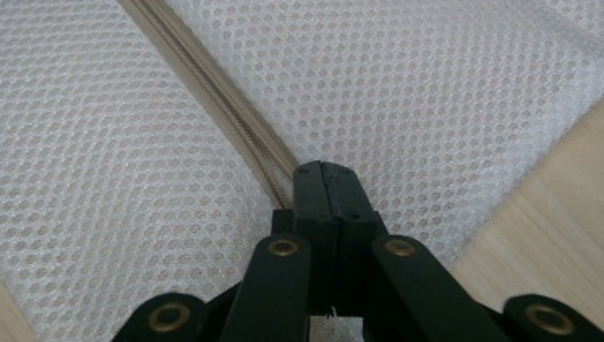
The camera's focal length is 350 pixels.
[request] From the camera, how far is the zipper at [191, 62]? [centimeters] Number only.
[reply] 12.4
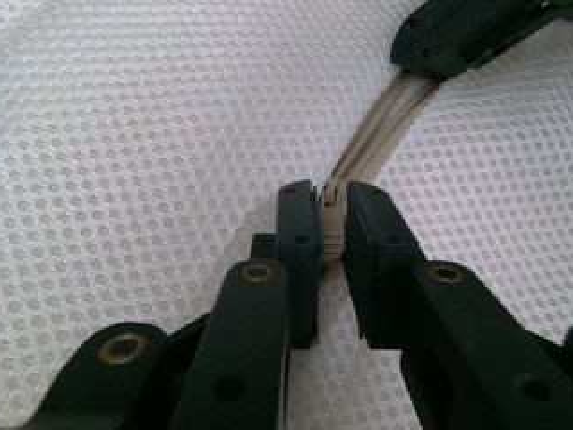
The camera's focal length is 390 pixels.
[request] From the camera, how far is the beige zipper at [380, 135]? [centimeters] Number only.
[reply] 13.1
